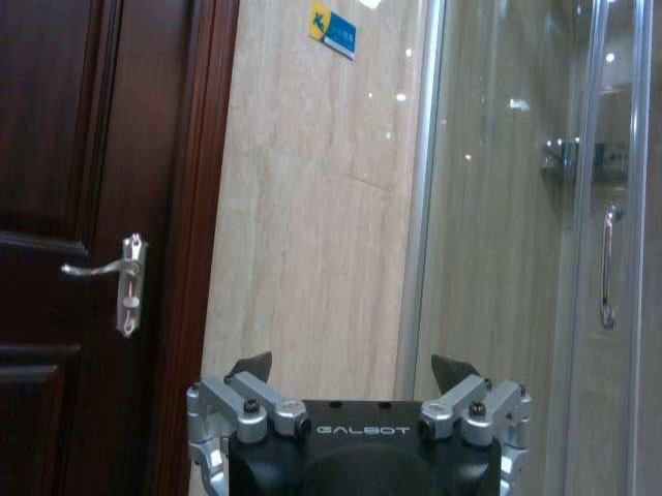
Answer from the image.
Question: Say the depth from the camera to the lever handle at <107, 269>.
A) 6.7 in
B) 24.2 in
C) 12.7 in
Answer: B

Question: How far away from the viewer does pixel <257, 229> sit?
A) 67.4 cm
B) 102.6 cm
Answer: A

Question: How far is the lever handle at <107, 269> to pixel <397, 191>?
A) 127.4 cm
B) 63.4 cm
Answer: B

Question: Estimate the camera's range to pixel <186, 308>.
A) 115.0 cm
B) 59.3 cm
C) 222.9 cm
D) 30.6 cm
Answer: B

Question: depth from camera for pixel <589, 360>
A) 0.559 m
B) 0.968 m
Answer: A

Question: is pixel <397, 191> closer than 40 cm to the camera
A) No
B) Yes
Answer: A

